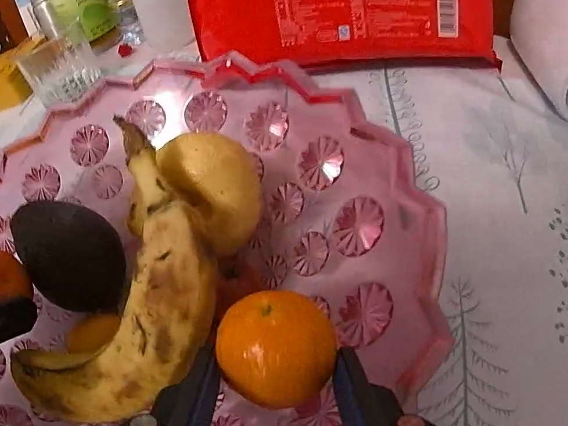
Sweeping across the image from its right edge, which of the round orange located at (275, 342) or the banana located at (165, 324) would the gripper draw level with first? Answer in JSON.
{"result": "the round orange"}
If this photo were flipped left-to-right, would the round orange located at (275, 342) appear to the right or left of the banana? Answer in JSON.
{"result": "left"}
